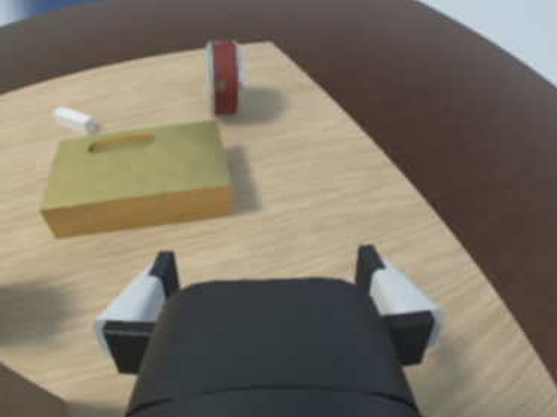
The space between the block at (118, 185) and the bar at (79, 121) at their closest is 57mm.
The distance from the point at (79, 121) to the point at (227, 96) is 171mm.
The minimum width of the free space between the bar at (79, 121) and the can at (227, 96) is 136mm.
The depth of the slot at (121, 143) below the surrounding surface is 5mm.
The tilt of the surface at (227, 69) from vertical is 39°.
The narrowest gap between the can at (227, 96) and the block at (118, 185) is 37mm.
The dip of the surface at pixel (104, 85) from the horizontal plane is 0°.
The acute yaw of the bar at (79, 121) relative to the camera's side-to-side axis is 24°.
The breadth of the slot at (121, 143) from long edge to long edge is 21mm.
